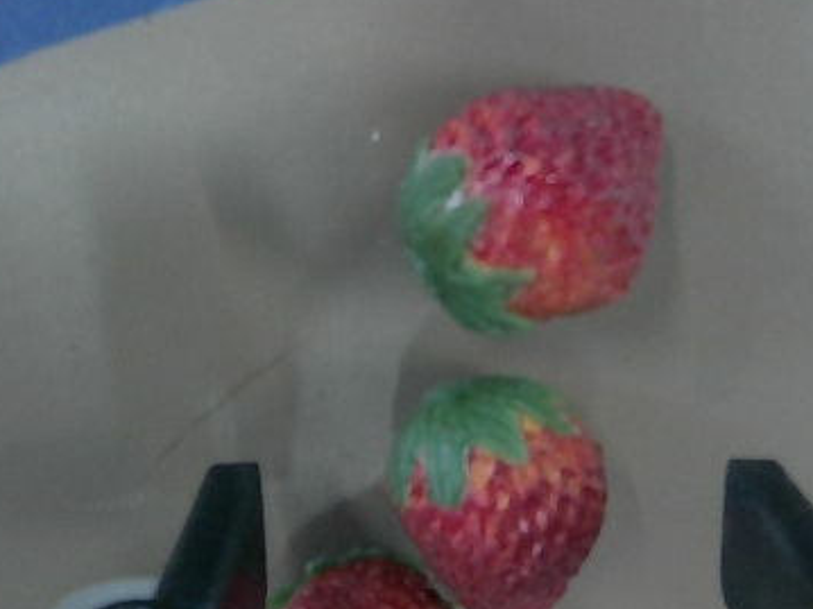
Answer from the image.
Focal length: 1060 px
Q1. Estimate the distance between the camera and the strawberry at (499, 478). I need it in cm. Leave out the unit.
A1. 14.1

Q2. I'm about to grab the strawberry at (499, 478). How wide is it (cm)? Leave out the unit.
A2. 3.1

